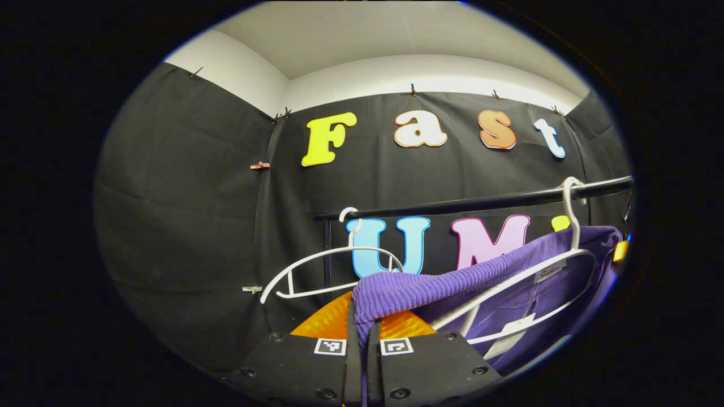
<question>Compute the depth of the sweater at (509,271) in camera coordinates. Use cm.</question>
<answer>Looks like 10.5 cm.</answer>
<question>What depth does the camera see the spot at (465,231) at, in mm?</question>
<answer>593 mm or so.</answer>
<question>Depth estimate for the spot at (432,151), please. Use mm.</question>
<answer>Roughly 685 mm from the viewpoint.</answer>
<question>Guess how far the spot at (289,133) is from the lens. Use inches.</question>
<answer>Roughly 37.2 in from the viewpoint.</answer>
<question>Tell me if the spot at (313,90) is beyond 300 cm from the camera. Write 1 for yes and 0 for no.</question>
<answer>0</answer>
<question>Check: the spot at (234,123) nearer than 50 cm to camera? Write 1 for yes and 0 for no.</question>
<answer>0</answer>
